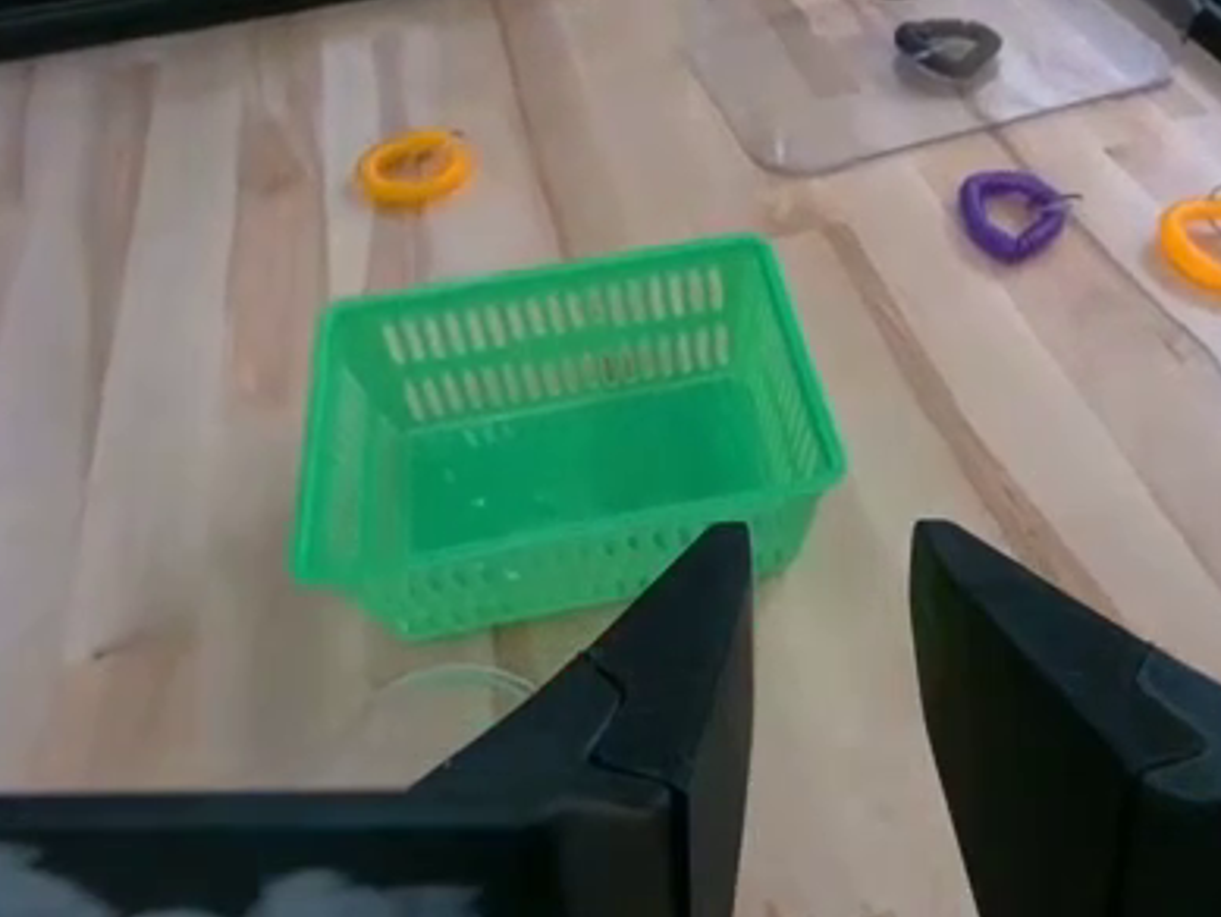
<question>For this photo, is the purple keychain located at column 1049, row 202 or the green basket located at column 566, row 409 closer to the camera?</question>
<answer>The green basket.</answer>
